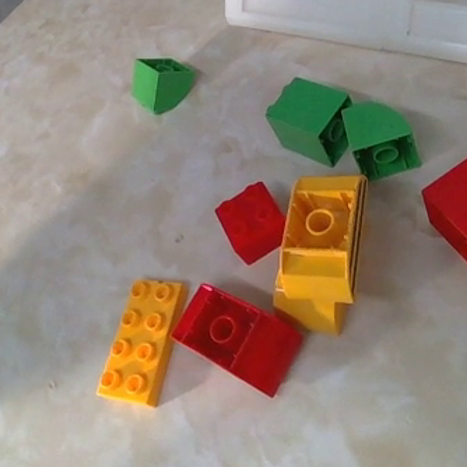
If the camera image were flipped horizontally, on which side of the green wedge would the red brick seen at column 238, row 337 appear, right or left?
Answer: Left
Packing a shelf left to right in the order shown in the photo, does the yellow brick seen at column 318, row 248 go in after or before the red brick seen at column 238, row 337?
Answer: After
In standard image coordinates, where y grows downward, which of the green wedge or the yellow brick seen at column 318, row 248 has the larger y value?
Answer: The yellow brick
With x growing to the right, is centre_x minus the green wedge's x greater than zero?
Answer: Yes
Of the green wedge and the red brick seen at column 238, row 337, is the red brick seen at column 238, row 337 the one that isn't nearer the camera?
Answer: No
